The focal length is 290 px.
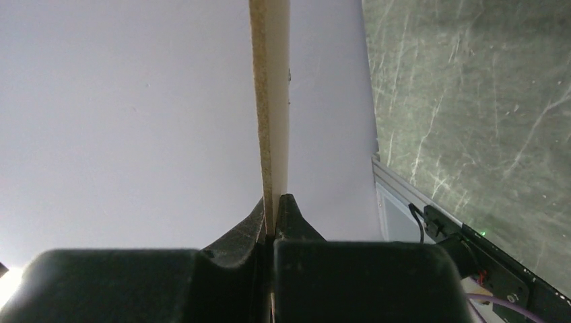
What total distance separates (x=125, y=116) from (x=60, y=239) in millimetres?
324

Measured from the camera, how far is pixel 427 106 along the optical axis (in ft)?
1.485

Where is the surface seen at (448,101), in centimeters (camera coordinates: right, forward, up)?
(22.0, 40.7, 8.3)

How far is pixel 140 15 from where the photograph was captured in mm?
467

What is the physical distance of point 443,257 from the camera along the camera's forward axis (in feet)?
0.111

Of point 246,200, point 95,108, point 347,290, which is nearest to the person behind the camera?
point 347,290

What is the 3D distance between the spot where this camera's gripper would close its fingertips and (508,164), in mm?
333

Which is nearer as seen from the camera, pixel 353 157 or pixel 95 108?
pixel 95 108

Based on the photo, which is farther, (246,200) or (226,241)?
(246,200)

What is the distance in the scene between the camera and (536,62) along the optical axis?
278 millimetres

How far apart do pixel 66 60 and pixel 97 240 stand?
382 millimetres

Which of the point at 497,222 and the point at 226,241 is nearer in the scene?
the point at 226,241

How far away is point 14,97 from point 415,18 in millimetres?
647

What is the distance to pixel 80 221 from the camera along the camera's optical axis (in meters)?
0.605

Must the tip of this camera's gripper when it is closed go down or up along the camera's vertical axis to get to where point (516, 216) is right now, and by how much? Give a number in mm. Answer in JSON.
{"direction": "down", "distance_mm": 52}

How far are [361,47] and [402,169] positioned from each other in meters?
0.259

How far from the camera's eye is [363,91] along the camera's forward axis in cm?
62.2

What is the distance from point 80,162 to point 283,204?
0.588 m

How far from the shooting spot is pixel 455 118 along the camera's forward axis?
40.5 cm

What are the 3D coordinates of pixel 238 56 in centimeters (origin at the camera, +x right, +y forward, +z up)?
(-9.6, 53.0, 18.8)

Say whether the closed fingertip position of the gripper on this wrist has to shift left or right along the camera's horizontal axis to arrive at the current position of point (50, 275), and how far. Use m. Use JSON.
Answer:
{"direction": "left", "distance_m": 0.020}

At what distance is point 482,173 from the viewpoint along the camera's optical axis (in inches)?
15.41

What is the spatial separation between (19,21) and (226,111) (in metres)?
0.331

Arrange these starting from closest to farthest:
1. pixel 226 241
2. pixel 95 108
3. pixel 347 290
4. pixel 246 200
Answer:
pixel 347 290 → pixel 226 241 → pixel 95 108 → pixel 246 200

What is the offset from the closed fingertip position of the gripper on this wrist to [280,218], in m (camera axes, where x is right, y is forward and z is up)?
(0.002, -0.048, -0.002)

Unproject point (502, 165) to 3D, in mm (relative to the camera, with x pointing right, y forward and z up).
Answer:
(260, 355, -6)

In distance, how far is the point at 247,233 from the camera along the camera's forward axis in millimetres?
88
